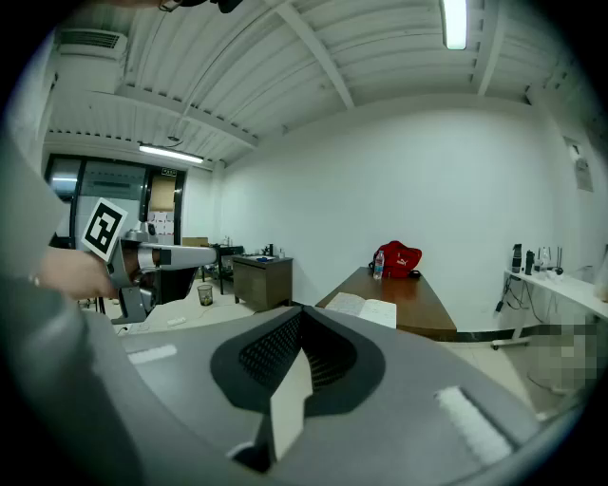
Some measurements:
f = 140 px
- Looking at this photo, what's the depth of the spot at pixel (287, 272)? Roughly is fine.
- Roughly 1.8 meters.
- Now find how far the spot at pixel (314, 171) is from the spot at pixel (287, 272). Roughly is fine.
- Roughly 1.3 meters.
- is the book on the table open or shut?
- it's lying open.
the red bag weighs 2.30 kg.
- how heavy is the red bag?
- the red bag weighs 2.30 kg.
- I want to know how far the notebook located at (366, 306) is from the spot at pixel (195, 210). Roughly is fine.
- Roughly 3.8 meters.
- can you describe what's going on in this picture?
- it's a fisheye view of a plain room with white walls, a few desks and tables, and strip lights on the ceiling. a grey gripper fills the bottom of the view, and someone's hand is on the left near another device with a black and white square marker. a red bag and a bottle sit on a brown table by the wall.
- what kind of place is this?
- it looks like an office or workshop room with white walls and a ribbed ceiling.
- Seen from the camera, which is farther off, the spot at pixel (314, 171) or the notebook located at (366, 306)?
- The spot at pixel (314, 171).
